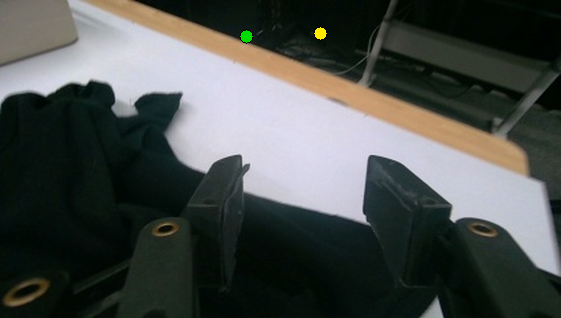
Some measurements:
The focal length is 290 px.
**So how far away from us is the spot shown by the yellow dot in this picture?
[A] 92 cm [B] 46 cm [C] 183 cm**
C

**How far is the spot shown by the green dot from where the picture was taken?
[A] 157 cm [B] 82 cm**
A

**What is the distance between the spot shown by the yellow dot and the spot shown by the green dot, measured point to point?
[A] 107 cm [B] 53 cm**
B

